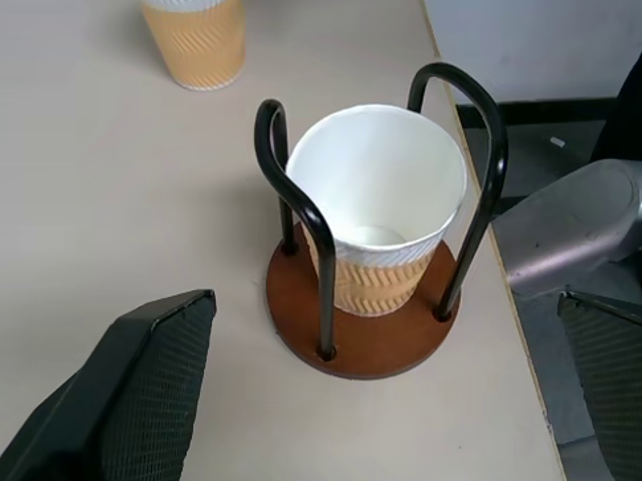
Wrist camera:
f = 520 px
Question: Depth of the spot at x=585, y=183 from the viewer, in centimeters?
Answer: 44.3 centimeters

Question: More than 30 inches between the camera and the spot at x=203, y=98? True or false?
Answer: false

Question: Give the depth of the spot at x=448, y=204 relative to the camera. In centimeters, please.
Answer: 22.1 centimeters

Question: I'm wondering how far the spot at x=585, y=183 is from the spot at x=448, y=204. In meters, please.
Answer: 0.284 meters

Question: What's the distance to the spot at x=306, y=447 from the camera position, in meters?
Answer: 0.248 meters

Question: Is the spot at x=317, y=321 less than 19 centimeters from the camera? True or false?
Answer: false

